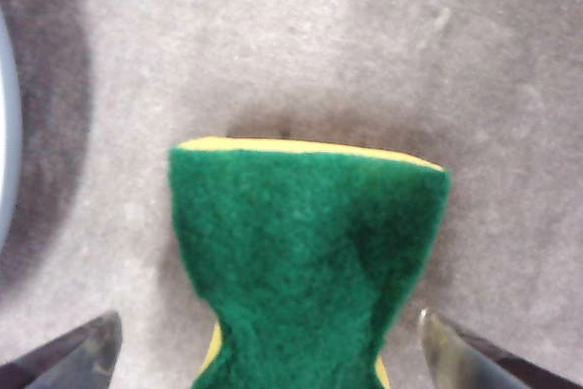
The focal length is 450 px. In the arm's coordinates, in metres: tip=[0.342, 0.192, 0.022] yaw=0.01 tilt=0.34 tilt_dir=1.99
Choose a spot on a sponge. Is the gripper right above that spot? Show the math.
Sponge: at (306, 237)
Where the gripper would land: (272, 322)
Error right in the image ≈ 0.011 m
Error up in the image ≈ 0.028 m
Image right, in the arm's axes = (cos(yaw), sin(yaw)) = (cos(0.01), sin(0.01)) = (1.000, 0.010)
Image up, in the arm's axes = (-sin(yaw), cos(yaw)) = (-0.010, 1.000)
Move = error right * image right + error up * image up = 0.011 * (1.000, 0.010) + 0.028 * (-0.010, 1.000) = (0.011, 0.028) m
New position = tip + move = (0.342, 0.192) + (0.011, 0.028) = (0.353, 0.220) m
Length of the move = sqrt(0.011^2 + 0.028^2) = 0.030 m
Lined up (within 0.02 m)? 0.030 >= 0.02, so no
